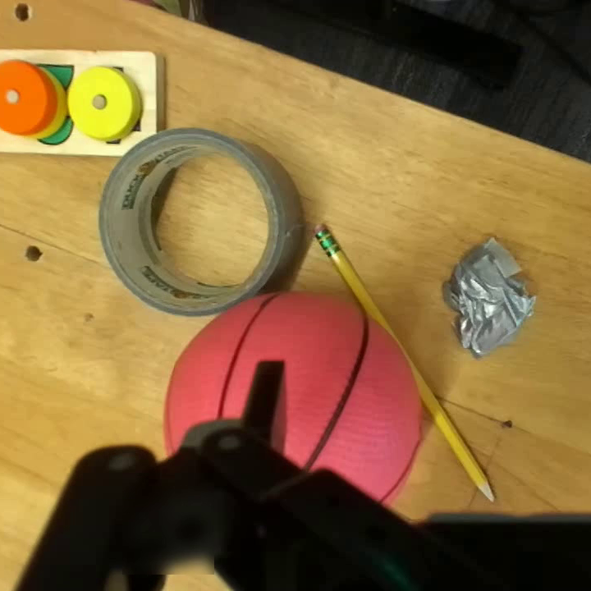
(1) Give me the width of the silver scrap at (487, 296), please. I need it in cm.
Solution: 4 cm wide.
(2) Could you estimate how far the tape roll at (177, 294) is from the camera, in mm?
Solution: Roughly 309 mm.
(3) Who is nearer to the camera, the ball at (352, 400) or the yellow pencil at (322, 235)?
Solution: The nearer one is the ball.
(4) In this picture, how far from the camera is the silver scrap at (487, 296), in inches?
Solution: Close to 12 in.
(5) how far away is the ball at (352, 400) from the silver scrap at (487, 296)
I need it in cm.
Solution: It comes to 10 cm.
